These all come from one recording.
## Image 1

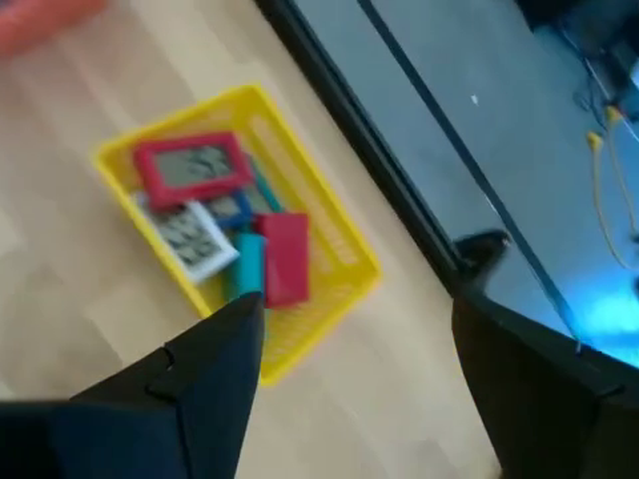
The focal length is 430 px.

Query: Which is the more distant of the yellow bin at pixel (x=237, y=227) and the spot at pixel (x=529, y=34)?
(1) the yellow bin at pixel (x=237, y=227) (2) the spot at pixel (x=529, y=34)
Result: 2
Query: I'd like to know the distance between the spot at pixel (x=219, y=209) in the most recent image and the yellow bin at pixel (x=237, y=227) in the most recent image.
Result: 1.9 cm
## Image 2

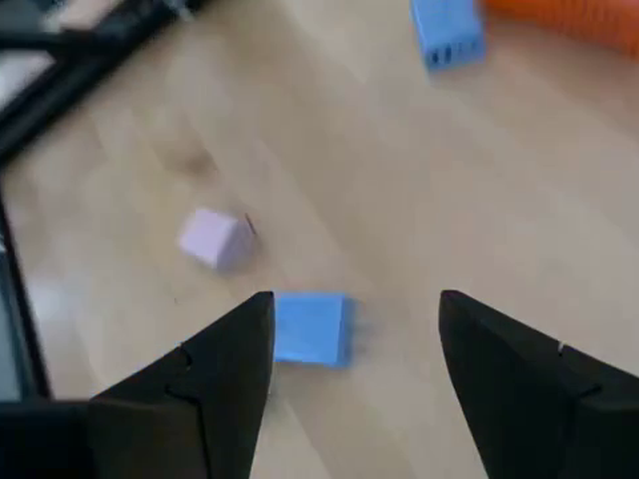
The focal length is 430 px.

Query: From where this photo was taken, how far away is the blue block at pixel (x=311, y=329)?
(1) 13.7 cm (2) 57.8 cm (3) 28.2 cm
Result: 3
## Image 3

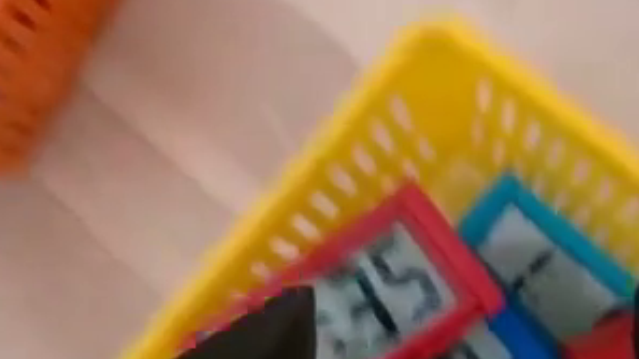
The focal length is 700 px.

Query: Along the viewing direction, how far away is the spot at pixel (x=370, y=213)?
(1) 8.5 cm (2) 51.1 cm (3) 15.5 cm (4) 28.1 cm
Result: 3
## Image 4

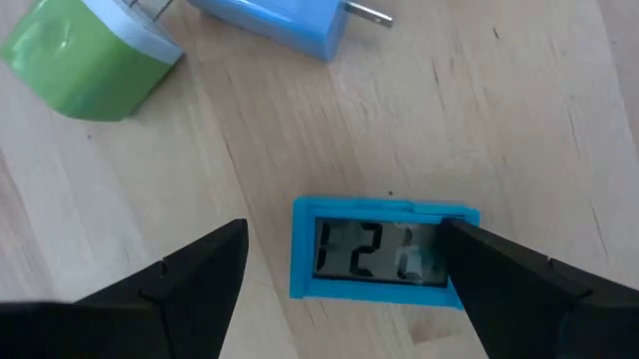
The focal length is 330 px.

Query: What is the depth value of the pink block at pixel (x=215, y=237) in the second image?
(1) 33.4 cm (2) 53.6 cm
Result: 1
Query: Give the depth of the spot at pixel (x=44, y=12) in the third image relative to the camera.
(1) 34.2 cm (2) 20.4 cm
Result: 2
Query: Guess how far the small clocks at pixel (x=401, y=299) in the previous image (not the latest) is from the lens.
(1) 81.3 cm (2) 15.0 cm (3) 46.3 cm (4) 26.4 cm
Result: 2
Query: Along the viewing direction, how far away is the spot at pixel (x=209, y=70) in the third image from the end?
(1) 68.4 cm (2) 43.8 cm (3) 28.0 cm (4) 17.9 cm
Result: 2
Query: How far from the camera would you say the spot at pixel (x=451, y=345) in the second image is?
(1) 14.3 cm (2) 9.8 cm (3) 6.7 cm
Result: 2
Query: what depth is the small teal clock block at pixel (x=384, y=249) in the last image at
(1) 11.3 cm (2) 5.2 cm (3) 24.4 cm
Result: 1
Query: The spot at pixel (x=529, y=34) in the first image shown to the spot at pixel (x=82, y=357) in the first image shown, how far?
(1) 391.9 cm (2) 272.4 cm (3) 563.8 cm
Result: 2
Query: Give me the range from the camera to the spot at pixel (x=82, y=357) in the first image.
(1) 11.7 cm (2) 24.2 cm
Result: 2
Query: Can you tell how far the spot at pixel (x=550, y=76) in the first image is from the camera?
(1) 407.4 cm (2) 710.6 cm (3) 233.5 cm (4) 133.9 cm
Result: 3
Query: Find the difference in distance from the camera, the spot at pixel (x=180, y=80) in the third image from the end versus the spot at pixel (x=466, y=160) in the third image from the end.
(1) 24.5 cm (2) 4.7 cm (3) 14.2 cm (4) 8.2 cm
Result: 3
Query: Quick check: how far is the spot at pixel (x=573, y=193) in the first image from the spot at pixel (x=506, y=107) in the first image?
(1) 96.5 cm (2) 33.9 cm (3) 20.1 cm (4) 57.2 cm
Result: 4
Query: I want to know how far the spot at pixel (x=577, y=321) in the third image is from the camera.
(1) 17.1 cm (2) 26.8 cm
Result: 1
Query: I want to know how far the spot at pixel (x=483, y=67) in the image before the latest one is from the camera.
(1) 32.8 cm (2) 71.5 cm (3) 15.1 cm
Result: 3
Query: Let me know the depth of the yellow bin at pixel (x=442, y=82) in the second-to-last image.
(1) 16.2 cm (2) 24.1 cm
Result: 1
